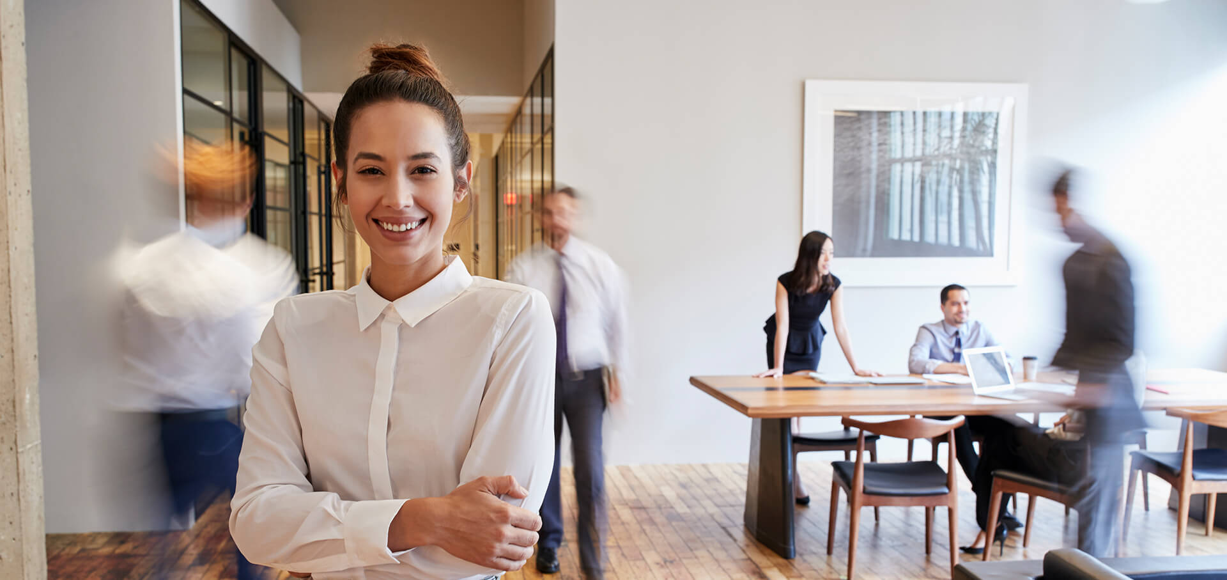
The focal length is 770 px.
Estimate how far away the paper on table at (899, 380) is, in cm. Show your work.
Endpoints: (867, 380), (925, 379)
Actual size ≈ 31.2 cm
Apparent size = √((925 − 867)² + (380 − 379)²) = 58 px
Depth = focal length × actual size ÷ apparent size = 770 × 31.2 ÷ 58 = 414.2 cm
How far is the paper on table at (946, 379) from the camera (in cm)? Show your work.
Endpoints: (924, 378), (970, 378)
Actual size ≈ 25.1 cm
Apparent size = 970 − 924 = 46 px
Depth = focal length × actual size ÷ apparent size = 770 × 25.1 ÷ 46 = 420.2 cm
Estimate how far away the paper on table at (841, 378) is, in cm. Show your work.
Endpoints: (810, 377), (867, 381)
Actual size ≈ 30.9 cm
Apparent size = √((867 − 810)² + (381 − 377)²) = 57 px
Depth = focal length × actual size ÷ apparent size = 770 × 30.9 ÷ 57 = 417.4 cm
